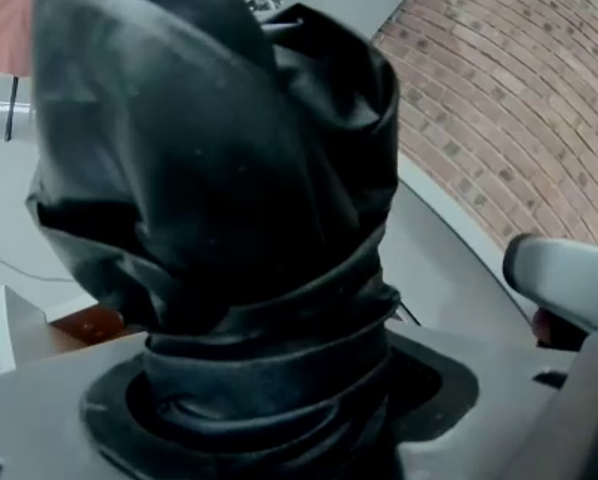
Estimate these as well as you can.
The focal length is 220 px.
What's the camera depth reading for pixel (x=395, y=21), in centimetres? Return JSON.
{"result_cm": 54.9}
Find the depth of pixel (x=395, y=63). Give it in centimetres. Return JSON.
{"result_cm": 59.4}
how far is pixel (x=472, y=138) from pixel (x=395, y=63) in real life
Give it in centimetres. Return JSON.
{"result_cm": 35.5}
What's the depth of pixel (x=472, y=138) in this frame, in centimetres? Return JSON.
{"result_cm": 54.5}
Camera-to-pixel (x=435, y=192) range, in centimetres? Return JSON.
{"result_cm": 63.0}
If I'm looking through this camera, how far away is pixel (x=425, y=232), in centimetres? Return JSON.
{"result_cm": 66.7}
